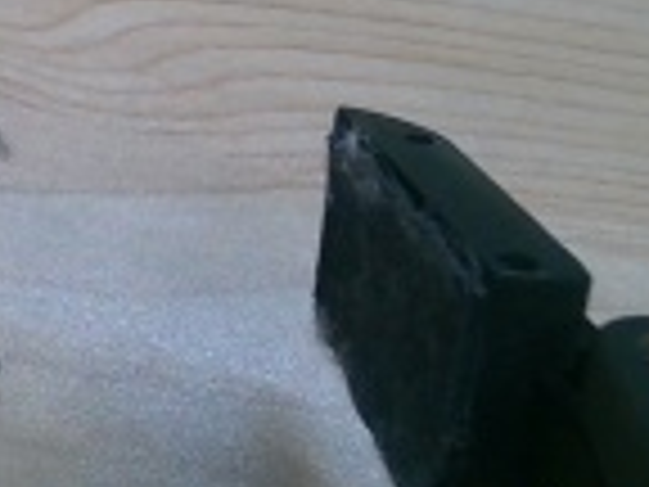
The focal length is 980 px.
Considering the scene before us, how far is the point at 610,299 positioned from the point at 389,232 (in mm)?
62

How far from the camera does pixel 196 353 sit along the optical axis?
0.430ft

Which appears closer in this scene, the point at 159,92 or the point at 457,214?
the point at 457,214

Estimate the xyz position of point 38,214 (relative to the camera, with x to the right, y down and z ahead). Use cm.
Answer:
(-4.1, -0.4, 13.7)

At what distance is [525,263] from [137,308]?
6.6cm

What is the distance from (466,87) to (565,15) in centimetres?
2.4

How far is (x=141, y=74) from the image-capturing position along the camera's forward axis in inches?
5.99

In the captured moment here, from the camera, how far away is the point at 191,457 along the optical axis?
124 millimetres

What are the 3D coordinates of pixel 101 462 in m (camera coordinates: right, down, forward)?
(-0.028, 0.027, 0.122)

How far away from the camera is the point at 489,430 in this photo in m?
0.083

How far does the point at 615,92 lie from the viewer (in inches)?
6.43

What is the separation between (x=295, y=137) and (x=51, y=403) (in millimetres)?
54

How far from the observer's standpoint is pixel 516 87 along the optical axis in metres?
0.161

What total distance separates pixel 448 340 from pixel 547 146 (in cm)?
8.1

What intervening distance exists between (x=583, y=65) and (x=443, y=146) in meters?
0.076

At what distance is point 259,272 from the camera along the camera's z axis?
0.138 m

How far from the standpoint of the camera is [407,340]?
0.292 ft

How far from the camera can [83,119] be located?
0.480 feet

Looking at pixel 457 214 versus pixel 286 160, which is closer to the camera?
pixel 457 214

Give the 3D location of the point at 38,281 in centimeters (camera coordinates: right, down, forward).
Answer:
(-3.9, 0.6, 13.2)
